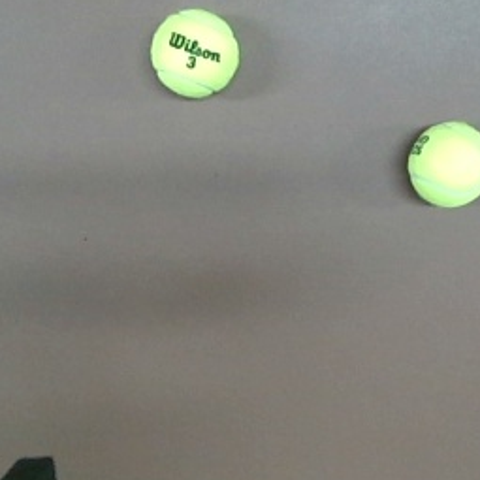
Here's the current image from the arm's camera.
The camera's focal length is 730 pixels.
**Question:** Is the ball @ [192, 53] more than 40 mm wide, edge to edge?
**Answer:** Yes

